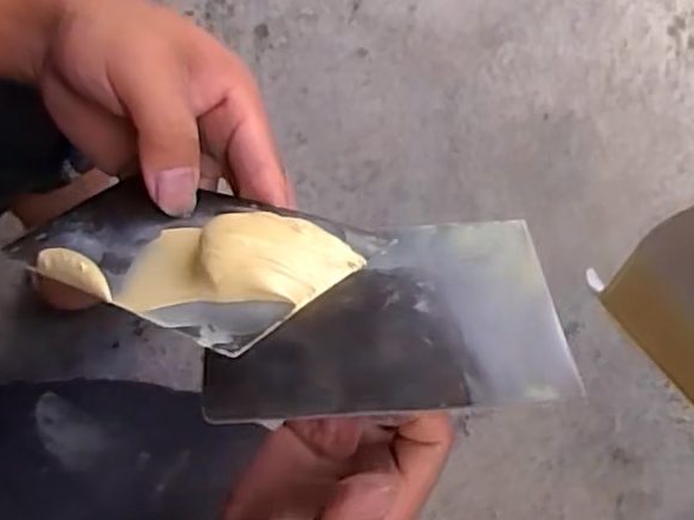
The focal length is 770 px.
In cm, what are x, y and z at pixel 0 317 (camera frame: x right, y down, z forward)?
(-38.8, 6.4, 84.9)

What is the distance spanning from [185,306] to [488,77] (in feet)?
2.44

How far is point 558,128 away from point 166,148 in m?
0.72

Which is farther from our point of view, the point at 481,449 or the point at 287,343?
the point at 481,449

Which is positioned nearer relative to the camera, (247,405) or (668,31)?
(247,405)

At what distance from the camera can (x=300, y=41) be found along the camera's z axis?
3.035 ft

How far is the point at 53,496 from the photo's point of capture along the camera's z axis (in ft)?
1.54

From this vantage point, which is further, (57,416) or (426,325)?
(57,416)

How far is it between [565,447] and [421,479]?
0.58 metres

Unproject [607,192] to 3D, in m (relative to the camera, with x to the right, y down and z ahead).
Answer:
(0.300, -0.078, 0.903)

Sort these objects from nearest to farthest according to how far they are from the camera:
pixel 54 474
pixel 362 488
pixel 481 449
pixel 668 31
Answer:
pixel 362 488 → pixel 54 474 → pixel 481 449 → pixel 668 31

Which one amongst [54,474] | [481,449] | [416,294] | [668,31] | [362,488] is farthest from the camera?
[668,31]

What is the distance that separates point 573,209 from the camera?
90.2 cm

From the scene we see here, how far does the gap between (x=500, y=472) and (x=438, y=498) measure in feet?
0.25

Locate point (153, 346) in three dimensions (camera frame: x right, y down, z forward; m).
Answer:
(-0.218, 0.098, 0.858)

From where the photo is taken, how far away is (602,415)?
827 mm

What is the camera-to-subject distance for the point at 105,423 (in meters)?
0.51

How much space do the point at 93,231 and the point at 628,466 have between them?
2.297ft

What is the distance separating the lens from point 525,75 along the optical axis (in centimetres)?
93.4

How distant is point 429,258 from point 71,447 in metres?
0.31

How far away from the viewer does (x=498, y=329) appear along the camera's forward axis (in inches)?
11.46

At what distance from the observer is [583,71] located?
952 millimetres

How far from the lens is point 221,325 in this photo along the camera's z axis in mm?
241
